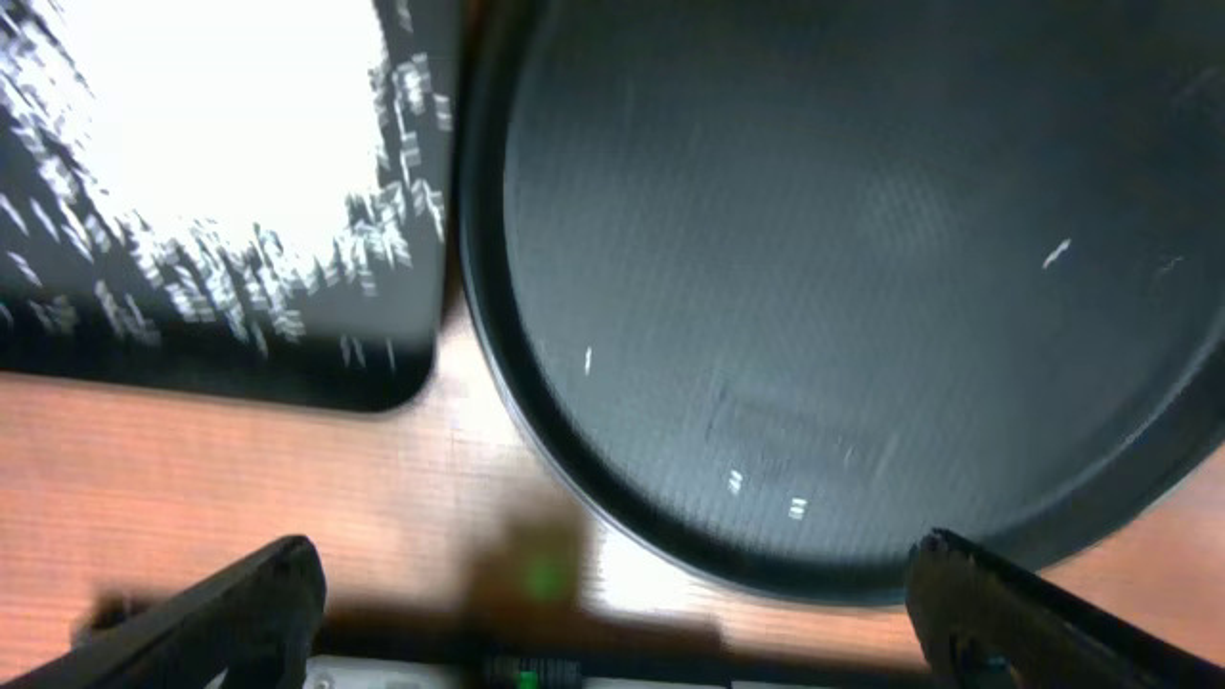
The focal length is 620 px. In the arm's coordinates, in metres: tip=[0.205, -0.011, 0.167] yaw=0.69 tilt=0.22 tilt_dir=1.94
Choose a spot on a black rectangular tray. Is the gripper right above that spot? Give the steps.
Black rectangular tray: at (289, 374)
Spot straight below the gripper: (587, 321)
Offset right in the image ≈ -0.125 m
Offset up in the image ≈ -0.023 m
Image right, in the arm's axes = (cos(yaw), sin(yaw)) = (cos(0.69), sin(0.69)) = (0.771, 0.637)
Image up, in the arm's axes = (-sin(yaw), cos(yaw)) = (-0.637, 0.771)
Move = offset right × image right + offset up × image up = -0.125 × (0.771, 0.637) + (-0.023) × (-0.637, 0.771) = (-0.082, -0.097) m
New position = tip + move = (0.205, -0.011) + (-0.082, -0.097) = (0.123, -0.108) m
Length of the move = √((-0.082)² + (-0.097)²) = 0.127 m
Lined up (within 0.02 m)? 0.127 ≥ 0.02, so no
